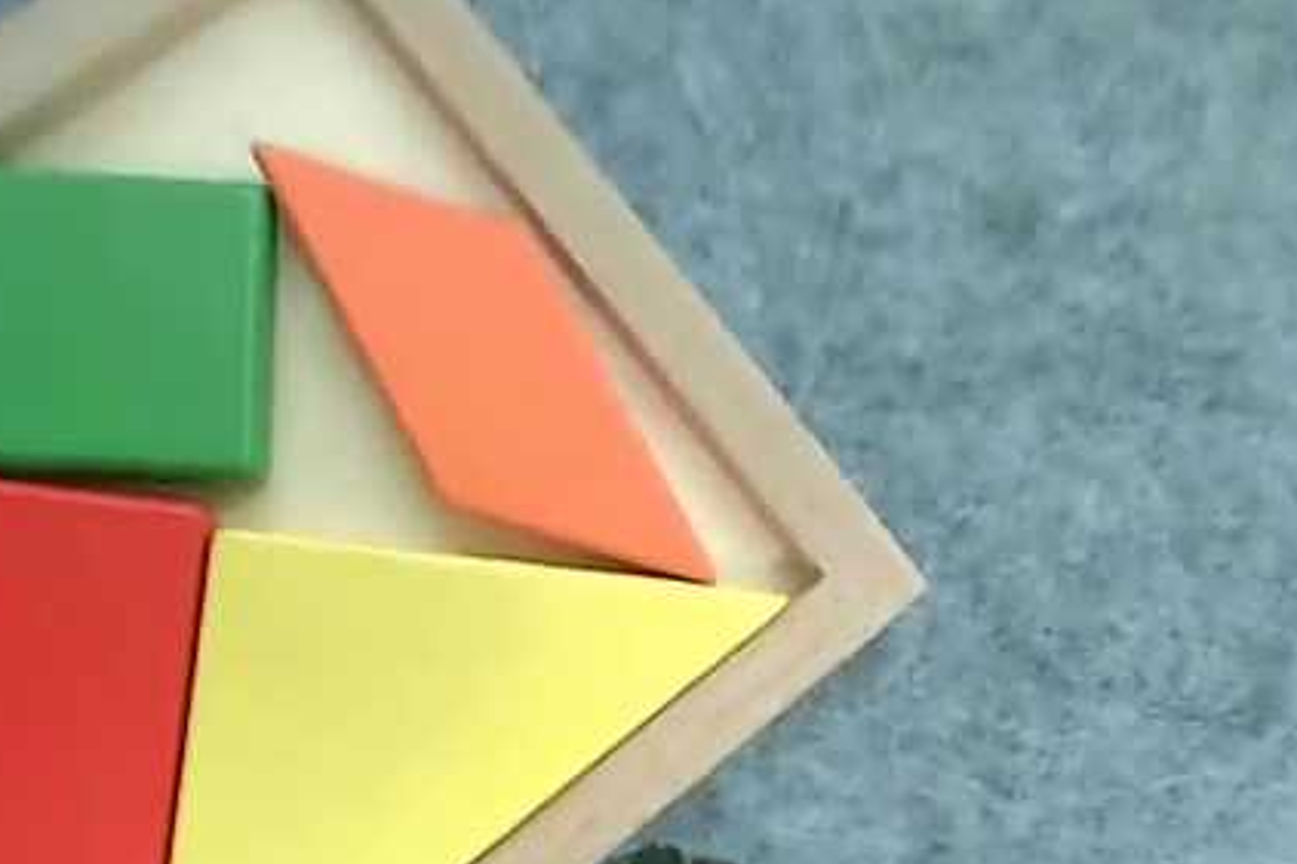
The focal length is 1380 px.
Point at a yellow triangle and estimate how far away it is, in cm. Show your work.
Location: (407, 754)
Edge pixels: (215, 547), (471, 862)
Size in the image = sqrt((471 - 215)**2 + (862 - 547)**2) = 406 px
Real size ~ 4.7 cm
Distance from the camera = focal length * real size / size in the image = 1380 * 4.7 / 406 = 16.0 cm
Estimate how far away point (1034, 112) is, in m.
0.188
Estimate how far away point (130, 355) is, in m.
0.159
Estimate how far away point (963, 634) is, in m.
0.183
